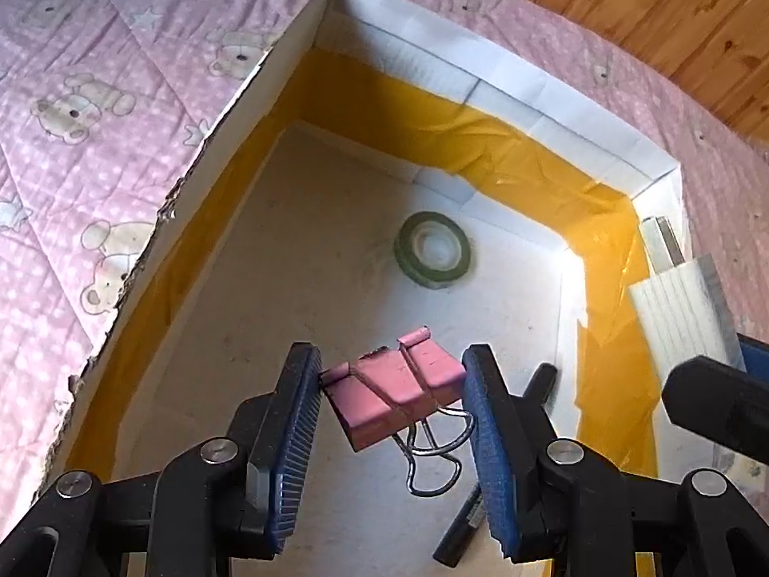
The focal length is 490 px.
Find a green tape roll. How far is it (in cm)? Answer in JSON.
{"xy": [431, 246], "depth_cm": 29.9}
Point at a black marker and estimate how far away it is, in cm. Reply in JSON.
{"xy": [542, 384], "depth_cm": 27.4}
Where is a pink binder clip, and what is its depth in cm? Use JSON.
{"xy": [391, 391], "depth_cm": 11.4}
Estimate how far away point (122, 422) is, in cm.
16.5
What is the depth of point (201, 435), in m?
0.208
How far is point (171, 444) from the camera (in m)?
0.200
